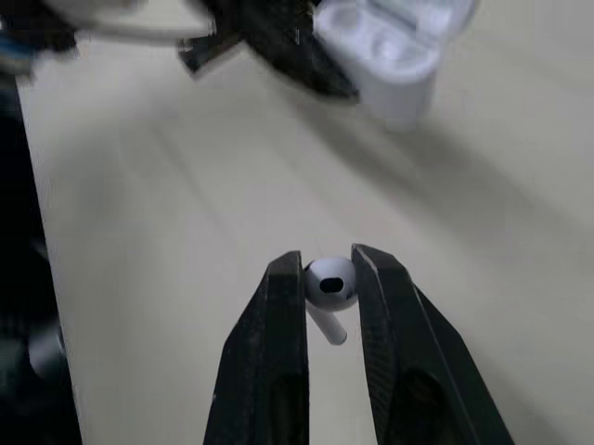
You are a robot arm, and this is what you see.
**Which sits further from the lens, the spot at (420,159) or the spot at (328,299)? Reply in plain English.**
The spot at (420,159) is further.

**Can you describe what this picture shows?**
A black two-fingered gripper holds a white earbud above a pale tabletop, with an open white case and another dark, blurry device near the top.

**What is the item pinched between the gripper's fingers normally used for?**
It is worn in the ear to listen to music, calls or other audio.

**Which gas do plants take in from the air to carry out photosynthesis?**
Plants take in carbon dioxide.

**how far the spot at (383,233) from the spot at (328,299)
Reply in plain English.**
About 5.0 inches.

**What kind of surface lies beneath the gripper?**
A pale, off-white tabletop

**From the camera, how far is the white earbud at (329,284)? Reply in plain English.**
About 3.7 inches from the camera.

**What distance is there between the white earbud at (329,284) and the spot at (197,196)? Reply in plain English.**
Best guess: 7.2 inches.

